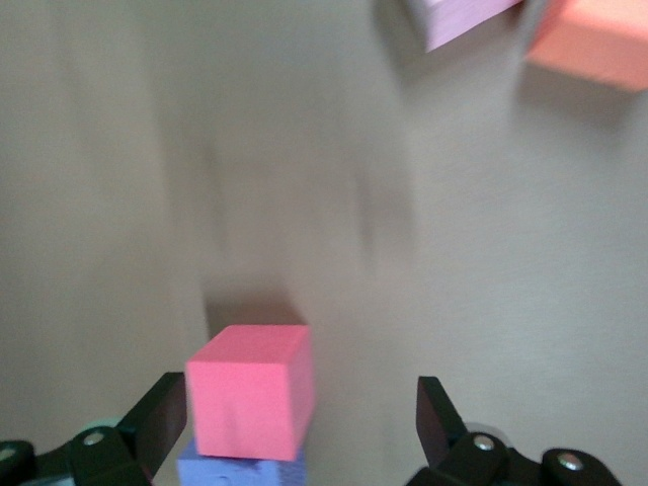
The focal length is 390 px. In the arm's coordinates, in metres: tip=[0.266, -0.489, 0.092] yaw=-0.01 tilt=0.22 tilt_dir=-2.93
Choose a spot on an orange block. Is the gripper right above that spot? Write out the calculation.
Orange block: at (592, 39)
Going straight down, the gripper lands at: (344, 319)
Offset right in the picture ≈ 0.124 m
Offset up in the picture ≈ 0.150 m
Picture right, in the arm's axes = (cos(yaw), sin(yaw)) = (cos(-0.01), sin(-0.01)) = (1.000, -0.010)
Picture up, in the arm's axes = (-sin(yaw), cos(yaw)) = (0.010, 1.000)
Move = offset right × picture right + offset up × picture up = 0.124 × (1.000, -0.010) + 0.150 × (0.010, 1.000) = (0.126, 0.149) m
Target = tip + move = (0.266, -0.489) + (0.126, 0.149) = (0.392, -0.340) m
Length of the move = √(0.126² + 0.149²) = 0.195 m
Lined up (within 0.02 m)? 0.195 ≥ 0.02, so no
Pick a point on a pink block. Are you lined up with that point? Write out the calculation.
Pink block: at (250, 387)
Going straight down, the gripper lands at: (344, 319)
Offset right in the picture ≈ -0.042 m
Offset up in the picture ≈ -0.022 m
Picture right, in the arm's axes = (cos(yaw), sin(yaw)) = (cos(-0.01), sin(-0.01)) = (1.000, -0.010)
Picture up, in the arm's axes = (-sin(yaw), cos(yaw)) = (0.010, 1.000)
Move = offset right × picture right + offset up × picture up = -0.042 × (1.000, -0.010) + (-0.022) × (0.010, 1.000) = (-0.042, -0.022) m
Target = tip + move = (0.266, -0.489) + (-0.042, -0.022) = (0.224, -0.511) m
Length of the move = √((-0.042)² + (-0.022)²) = 0.047 m
Lined up (within 0.02 m)? 0.047 ≥ 0.02, so no
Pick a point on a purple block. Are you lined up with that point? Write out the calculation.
Purple block: at (198, 470)
Going straight down, the gripper lands at: (344, 319)
Offset right in the picture ≈ -0.078 m
Offset up in the picture ≈ -0.079 m
Picture right, in the arm's axes = (cos(yaw), sin(yaw)) = (cos(-0.01), sin(-0.01)) = (1.000, -0.010)
Picture up, in the arm's axes = (-sin(yaw), cos(yaw)) = (0.010, 1.000)
Move = offset right × picture right + offset up × picture up = -0.078 × (1.000, -0.010) + (-0.079) × (0.010, 1.000) = (-0.079, -0.078) m
Target = tip + move = (0.266, -0.489) + (-0.079, -0.078) = (0.187, -0.567) m
Length of the move = √((-0.079)² + (-0.078)²) = 0.111 m
Lined up (within 0.02 m)? 0.111 ≥ 0.02, so no
